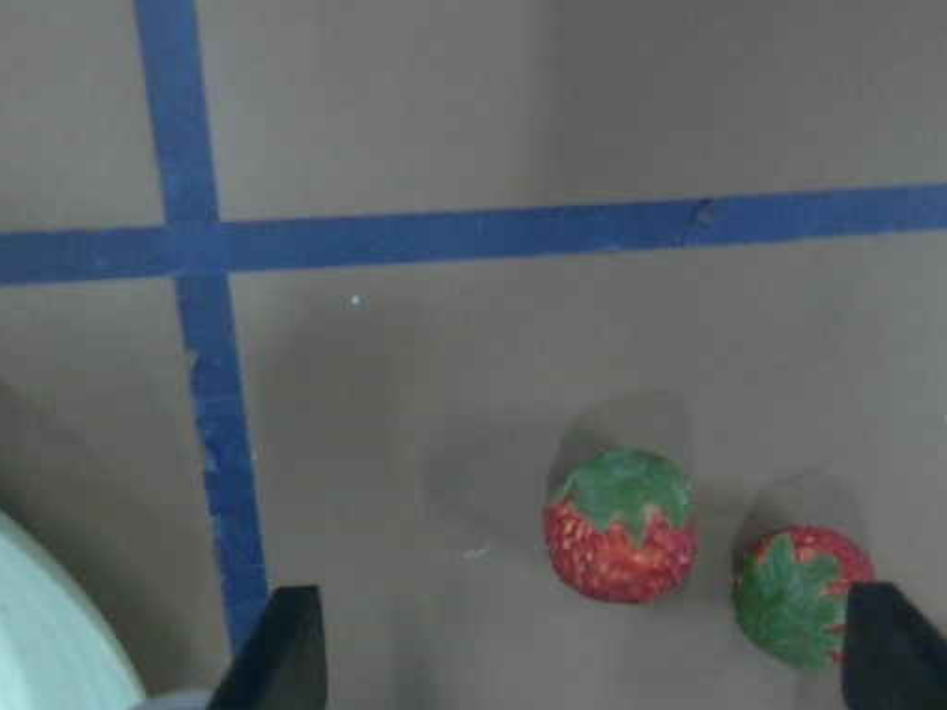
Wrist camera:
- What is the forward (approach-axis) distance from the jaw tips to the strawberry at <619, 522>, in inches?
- approximately 0.6 inches
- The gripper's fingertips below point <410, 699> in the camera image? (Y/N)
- N
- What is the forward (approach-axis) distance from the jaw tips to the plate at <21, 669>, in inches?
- approximately 0.5 inches
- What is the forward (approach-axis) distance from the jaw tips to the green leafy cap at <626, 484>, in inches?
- approximately 0.7 inches
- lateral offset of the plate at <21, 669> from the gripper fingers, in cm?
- left by 11.3 centimeters
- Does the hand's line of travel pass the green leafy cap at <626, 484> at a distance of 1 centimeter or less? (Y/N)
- N
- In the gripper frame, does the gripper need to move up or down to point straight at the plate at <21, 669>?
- down
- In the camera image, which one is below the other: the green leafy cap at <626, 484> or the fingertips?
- the fingertips
